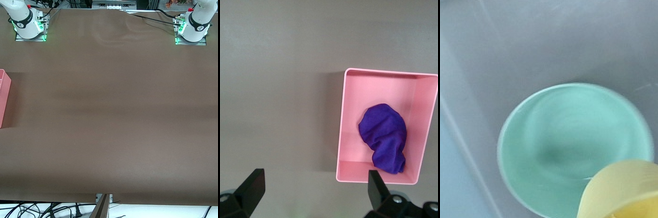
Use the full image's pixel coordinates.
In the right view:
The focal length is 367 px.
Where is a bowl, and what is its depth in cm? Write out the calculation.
Position in the image: (565, 150)
Edges: (510, 192), (627, 99)
Size in pixels = √((627 − 510)² + (192 − 99)²) = 149 px
True size ≈ 13.2 cm
Depth = focal length × true size ÷ size in pixels = 367 × 13.2 ÷ 149 = 32.5 cm
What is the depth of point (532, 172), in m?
0.343
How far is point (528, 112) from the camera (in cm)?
32.7
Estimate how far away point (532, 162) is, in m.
0.344
